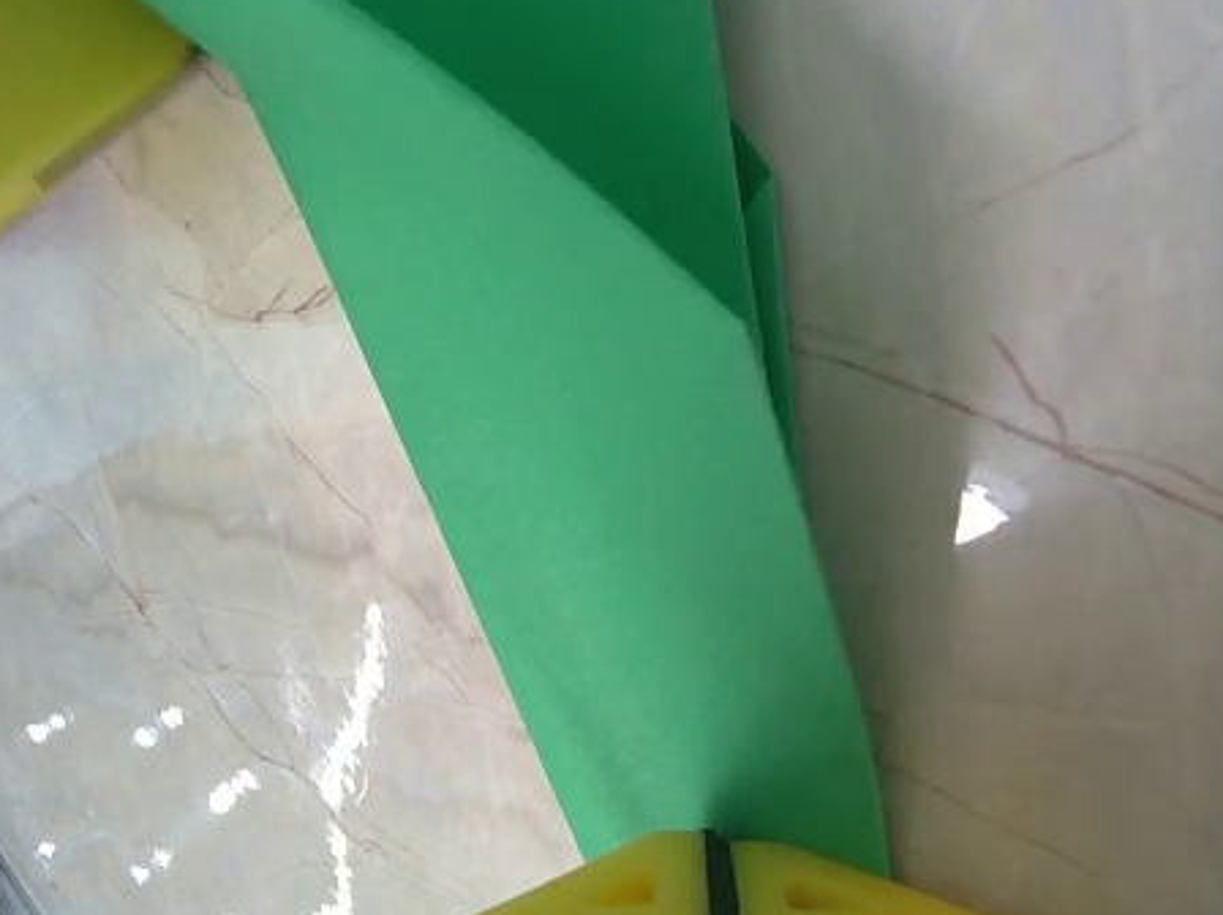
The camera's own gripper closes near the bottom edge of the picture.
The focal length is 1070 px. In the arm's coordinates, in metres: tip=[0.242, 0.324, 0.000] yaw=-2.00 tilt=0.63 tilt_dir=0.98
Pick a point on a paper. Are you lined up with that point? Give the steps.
Paper: pixel (461, 23)
Where the gripper would land if lowered vertically: (734, 891)
Gap right in the picture ~ -0.015 m
Gap up in the picture ~ 0.070 m
Picture right, in the arm's axes = (cos(yaw), sin(yaw)) = (cos(-2.00), sin(-2.00)) = (-0.416, -0.909)
Picture up, in the arm's axes = (-sin(yaw), cos(yaw)) = (0.909, -0.416)
Move = gap right * picture right + gap up * picture up = -0.015 * (-0.416, -0.909) + 0.070 * (0.909, -0.416) = (0.070, -0.015) m
Goal = tip + move = (0.242, 0.324) + (0.070, -0.015) = (0.312, 0.309) m
Length of the move = sqrt(0.070**2 + (-0.015)**2) = 0.072 m
Lined up (within 0.02 m)? 0.072 >= 0.02, so no
